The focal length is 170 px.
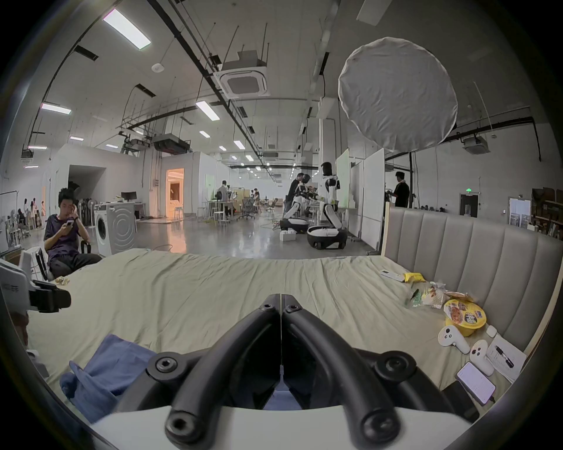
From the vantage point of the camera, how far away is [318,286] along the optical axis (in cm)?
67.6

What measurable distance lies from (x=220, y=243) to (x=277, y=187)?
15.023 feet

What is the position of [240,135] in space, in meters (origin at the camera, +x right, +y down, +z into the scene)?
(-1.880, -4.099, 6.754)

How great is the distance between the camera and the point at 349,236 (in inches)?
145.29

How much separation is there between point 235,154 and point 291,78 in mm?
4507

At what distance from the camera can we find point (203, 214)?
6542mm

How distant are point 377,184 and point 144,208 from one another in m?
8.058

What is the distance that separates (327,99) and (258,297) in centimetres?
452.6

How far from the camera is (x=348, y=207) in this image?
11.661 ft

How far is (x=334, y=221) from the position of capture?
2.894m

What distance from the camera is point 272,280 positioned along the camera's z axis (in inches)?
28.80

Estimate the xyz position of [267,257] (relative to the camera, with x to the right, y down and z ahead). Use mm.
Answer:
(-220, 508, 2541)

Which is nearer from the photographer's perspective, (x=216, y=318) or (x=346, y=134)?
(x=216, y=318)

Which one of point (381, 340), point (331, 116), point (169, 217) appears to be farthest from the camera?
point (169, 217)

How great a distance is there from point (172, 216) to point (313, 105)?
747.0cm

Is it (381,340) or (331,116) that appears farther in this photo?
(331,116)

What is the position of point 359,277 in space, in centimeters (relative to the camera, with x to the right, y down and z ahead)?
(39.0, 26.0, 74.7)

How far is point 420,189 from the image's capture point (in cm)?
591.9

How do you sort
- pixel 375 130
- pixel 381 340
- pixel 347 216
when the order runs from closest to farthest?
pixel 381 340, pixel 375 130, pixel 347 216

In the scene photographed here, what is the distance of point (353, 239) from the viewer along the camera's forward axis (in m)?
3.408

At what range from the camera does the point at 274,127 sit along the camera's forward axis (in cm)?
695.4

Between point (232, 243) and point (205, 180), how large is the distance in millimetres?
4786

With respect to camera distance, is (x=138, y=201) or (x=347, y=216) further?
(x=138, y=201)
